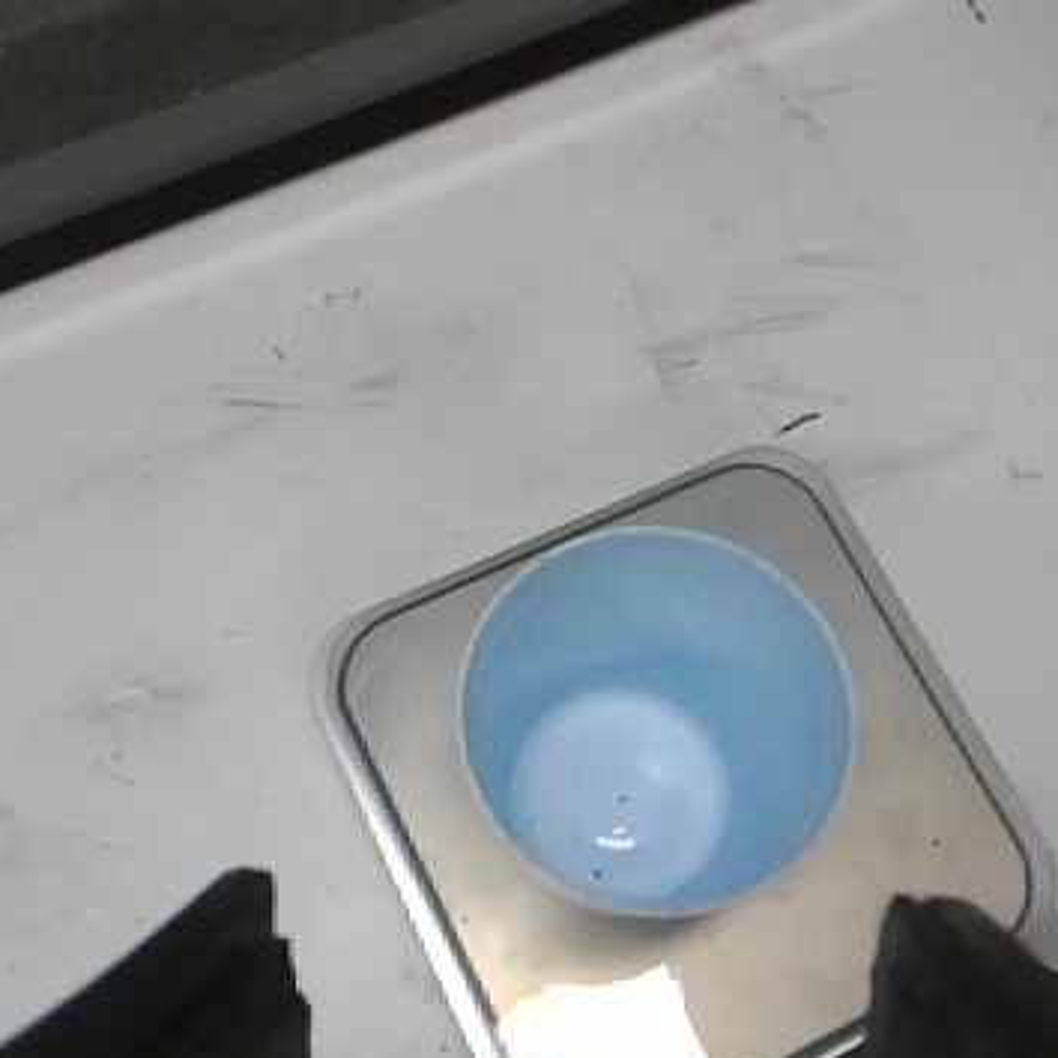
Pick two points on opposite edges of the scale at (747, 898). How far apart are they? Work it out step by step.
Physical size ≈ 14.2 cm
Opposite edges: (463, 1028), (1002, 782)
Apparent size = √((1002 − 463)² + (1028 − 782)²) = 592 px
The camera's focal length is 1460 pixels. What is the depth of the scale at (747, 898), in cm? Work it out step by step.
Distance from the camera = focal length × physical size ÷ apparent size = 1460 × 14.2 ÷ 592 = 35.0 cm
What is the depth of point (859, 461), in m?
0.425
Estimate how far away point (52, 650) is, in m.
0.386
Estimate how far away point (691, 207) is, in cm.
44.7
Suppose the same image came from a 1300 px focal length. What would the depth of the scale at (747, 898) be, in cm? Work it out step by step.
Distance from the camera = focal length × physical size ÷ apparent size = 1300 × 14.2 ÷ 592 = 31.2 cm
